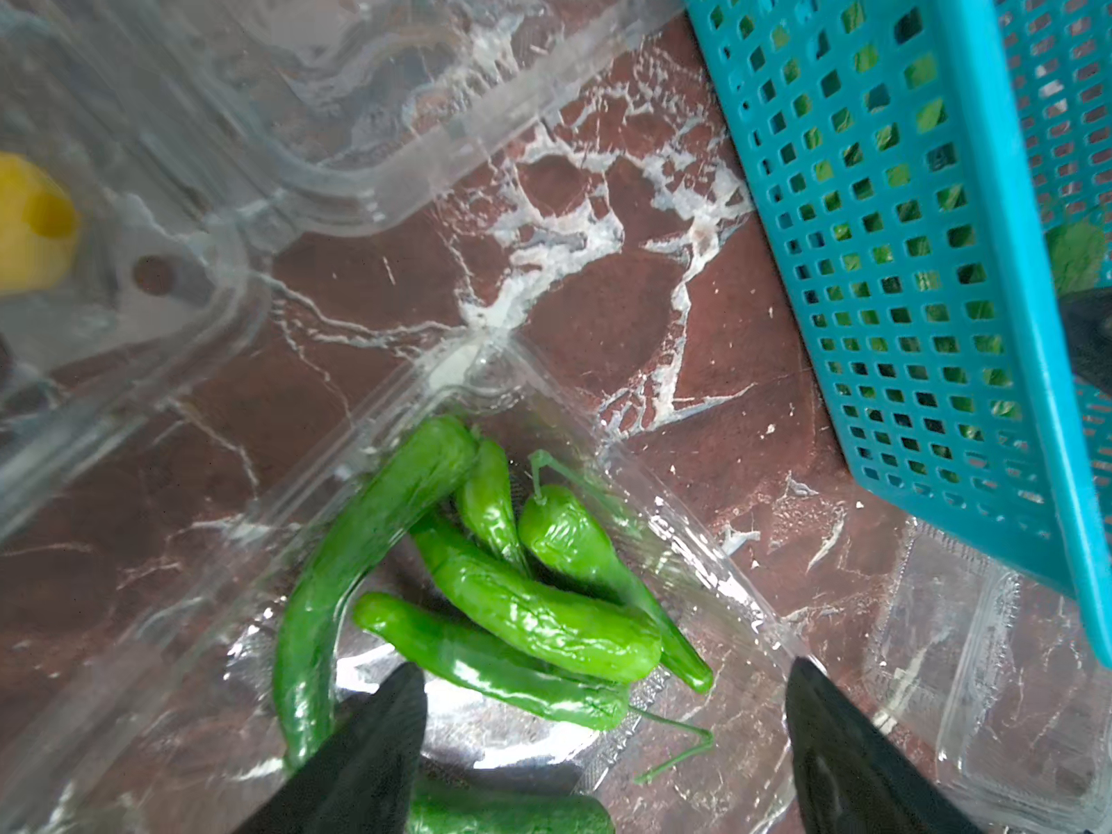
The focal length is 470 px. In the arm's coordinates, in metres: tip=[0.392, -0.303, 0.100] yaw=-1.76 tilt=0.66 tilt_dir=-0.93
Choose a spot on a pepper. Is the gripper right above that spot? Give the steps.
Pepper: pixel (426, 467)
Going straight down, the gripper lands at: (528, 598)
Gap right in the image ≈ -0.028 m
Gap up in the image ≈ 0.037 m
Image right, in the arm's axes = (cos(yaw), sin(yaw)) = (cos(-1.76), sin(-1.76)) = (-0.188, -0.982)
Image up, in the arm's axes = (-sin(yaw), cos(yaw)) = (0.982, -0.188)
Move = gap right × image right + gap up × image up = -0.028 × (-0.188, -0.982) + 0.037 × (0.982, -0.188) = (0.042, 0.021) m
Target = tip + move = (0.392, -0.303) + (0.042, 0.021) = (0.434, -0.282) m
Distance to move = √(0.042² + 0.021²) = 0.047 m
Lined up (within 0.02 m)? 0.047 ≥ 0.02, so no
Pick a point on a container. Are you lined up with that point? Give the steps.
Container: pixel (153, 751)
Going straight down, the gripper lands at: (528, 598)
Gap right in the image ≈ -0.094 m
Gap up in the image ≈ -0.034 m
Image right, in the arm's axes = (cos(yaw), sin(yaw)) = (cos(-1.76), sin(-1.76)) = (-0.188, -0.982)
Image up, in the arm's axes = (-sin(yaw), cos(yaw)) = (0.982, -0.188)
Move = gap right × image right + gap up × image up = -0.094 × (-0.188, -0.982) + (-0.034) × (0.982, -0.188) = (-0.016, 0.099) m
Target = tip + move = (0.392, -0.303) + (-0.016, 0.099) = (0.376, -0.204) m
Distance to move = √((-0.016)² + 0.099²) = 0.100 m
Lined up (within 0.02 m)? 0.100 ≥ 0.02, so no
